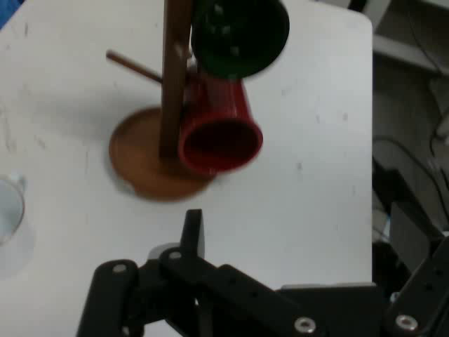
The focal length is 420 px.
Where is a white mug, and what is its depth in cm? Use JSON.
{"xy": [10, 206], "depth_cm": 43.2}
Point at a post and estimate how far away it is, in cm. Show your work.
Position in the image: (174, 78)
Edges: (162, 80), (184, 81)
Span in pixels = sqrt((184 - 162)^2 + (81 - 80)^2) = 22 px
Actual span ≈ 2.3 cm
Distance from the camera = focal length * actual span / span in pixels = 420 * 2.3 / 22 = 43.9 cm
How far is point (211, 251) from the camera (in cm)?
49.8
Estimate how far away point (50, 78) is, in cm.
59.7
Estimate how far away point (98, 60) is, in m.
0.63
